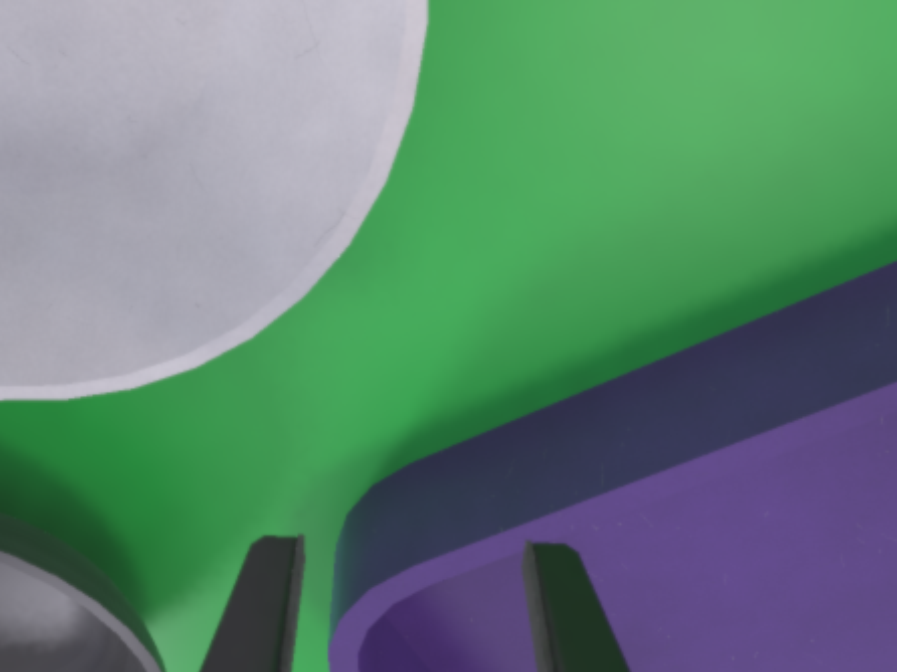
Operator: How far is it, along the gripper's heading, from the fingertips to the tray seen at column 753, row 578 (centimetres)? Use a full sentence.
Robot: Along where the gripper points, the separation between its tips and the tray seen at column 753, row 578 is 6.1 centimetres.
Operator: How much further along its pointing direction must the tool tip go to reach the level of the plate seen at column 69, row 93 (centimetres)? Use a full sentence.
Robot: The fingertips would draw level with the plate seen at column 69, row 93 after a forward move of 5.9 centimetres.
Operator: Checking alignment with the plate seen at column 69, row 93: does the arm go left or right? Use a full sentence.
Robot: To bring the tool in line with the plate seen at column 69, row 93, nudge it left.
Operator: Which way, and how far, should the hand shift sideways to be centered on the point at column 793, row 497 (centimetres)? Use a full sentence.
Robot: The sideways correction needed to align the end effector with the point at column 793, row 497 is 8.7 centimetres right.
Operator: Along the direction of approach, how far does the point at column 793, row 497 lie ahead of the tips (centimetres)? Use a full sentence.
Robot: The approach-axis offset between the TCP and the point at column 793, row 497 is 6.1 centimetres.
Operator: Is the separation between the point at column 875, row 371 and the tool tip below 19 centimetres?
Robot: yes
